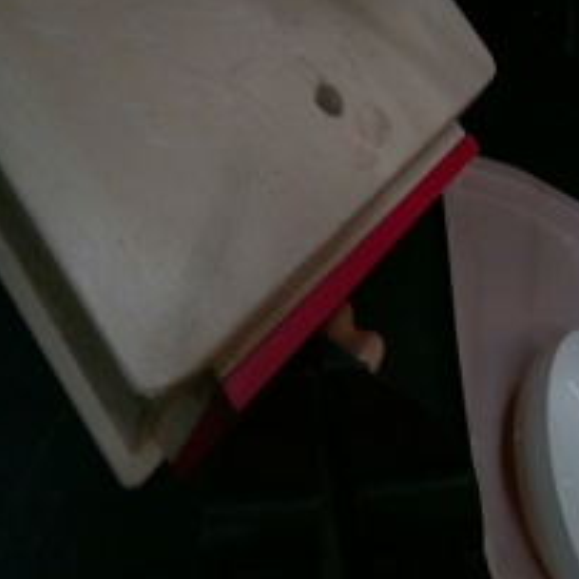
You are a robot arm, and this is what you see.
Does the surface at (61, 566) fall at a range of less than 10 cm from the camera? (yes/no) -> No.
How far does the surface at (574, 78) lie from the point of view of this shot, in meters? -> The surface at (574, 78) sits about 0.389 m away.
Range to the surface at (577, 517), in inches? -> 9.8 in from the camera.
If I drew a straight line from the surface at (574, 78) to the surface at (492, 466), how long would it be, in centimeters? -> Close to 29.9 cm.
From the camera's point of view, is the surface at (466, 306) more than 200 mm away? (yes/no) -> Yes.
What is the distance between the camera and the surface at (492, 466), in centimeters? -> The surface at (492, 466) sits about 24.3 cm away.
